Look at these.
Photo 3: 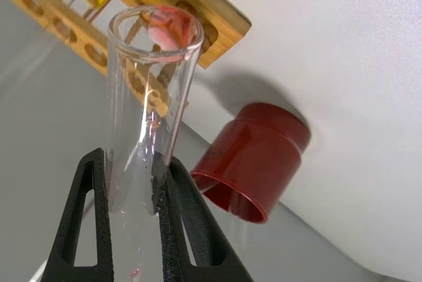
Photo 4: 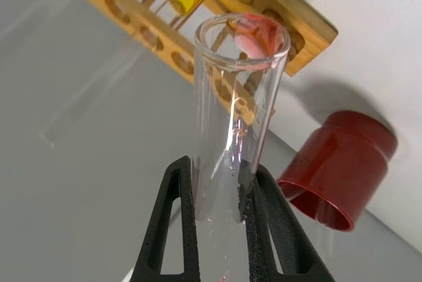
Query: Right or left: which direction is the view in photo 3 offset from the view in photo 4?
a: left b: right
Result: b
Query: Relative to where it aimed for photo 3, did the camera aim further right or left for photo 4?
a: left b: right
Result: a
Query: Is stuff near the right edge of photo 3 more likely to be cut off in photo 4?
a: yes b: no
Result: a
